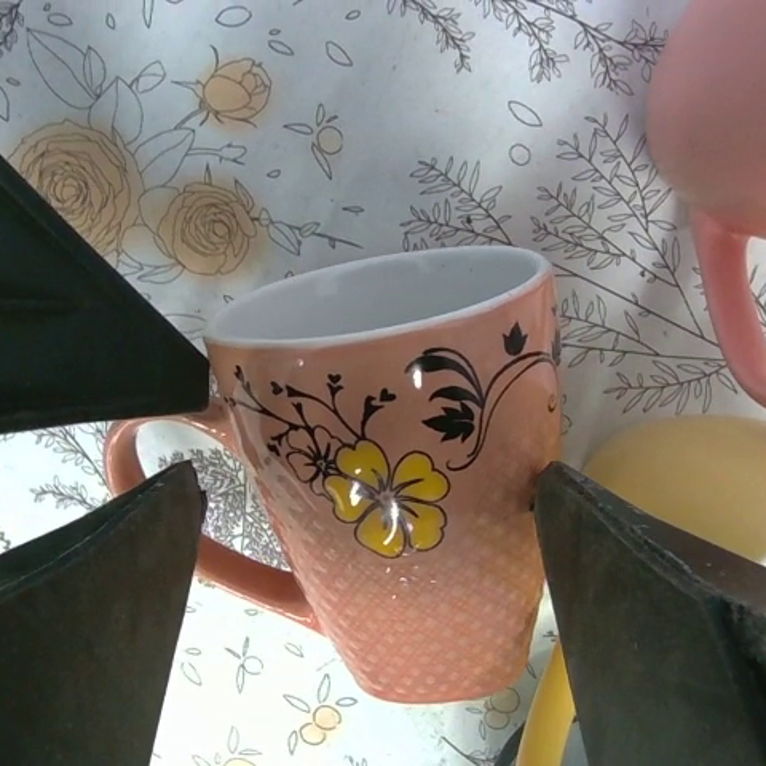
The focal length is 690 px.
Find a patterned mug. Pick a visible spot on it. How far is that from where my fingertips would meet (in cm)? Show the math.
Where the fingertips would meet: pixel (365, 476), depth ≈ 14.9 cm
Patterned mug: pixel (383, 410), depth ≈ 12.7 cm
Forward = object depth − fingertip depth = 12.7 − 14.9 = -2.2 cm
Right of the fingertips ≈ 0.4 cm
Down from the fingertips ≈ -1.5 cm
Straight-line distance = √(forward² + right² + down²) = √((-2.2)² + 0.4² + (-1.5)²) = 2.7 cm
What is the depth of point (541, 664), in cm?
23.0
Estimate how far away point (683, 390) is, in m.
0.214
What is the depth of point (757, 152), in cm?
13.4
